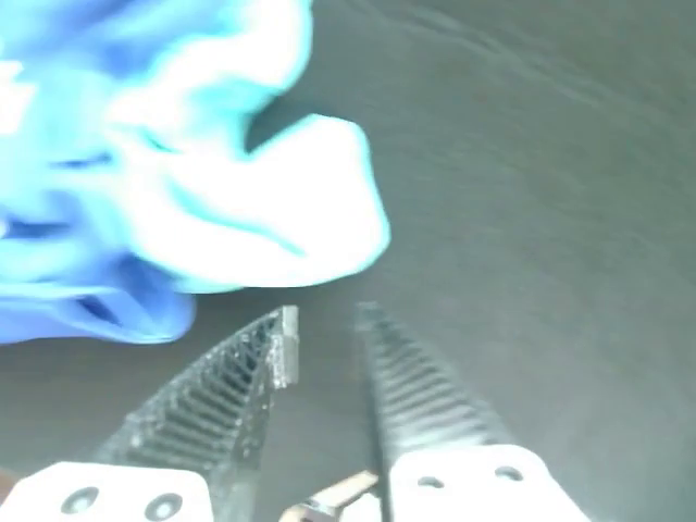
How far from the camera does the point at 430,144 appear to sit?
0.821 ft

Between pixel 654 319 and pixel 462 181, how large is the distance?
0.11 metres

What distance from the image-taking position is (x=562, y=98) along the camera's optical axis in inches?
9.56

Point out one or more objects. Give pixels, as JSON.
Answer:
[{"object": "blue garment", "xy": [75, 309]}]

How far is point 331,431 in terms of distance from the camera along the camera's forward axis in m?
0.26

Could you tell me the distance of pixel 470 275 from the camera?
0.25 meters

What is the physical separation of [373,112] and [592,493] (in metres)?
0.22

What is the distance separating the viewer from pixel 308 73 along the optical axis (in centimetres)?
25.5

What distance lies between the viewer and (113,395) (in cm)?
28.6

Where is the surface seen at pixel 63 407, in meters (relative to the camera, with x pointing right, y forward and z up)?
(-0.169, 0.292, -0.087)

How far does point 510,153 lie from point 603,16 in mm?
77

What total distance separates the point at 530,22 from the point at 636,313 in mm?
152

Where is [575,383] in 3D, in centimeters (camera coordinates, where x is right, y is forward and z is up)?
(11.4, 24.6, -6.2)

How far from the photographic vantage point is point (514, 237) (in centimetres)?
24.7

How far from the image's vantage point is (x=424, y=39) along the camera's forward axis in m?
0.24
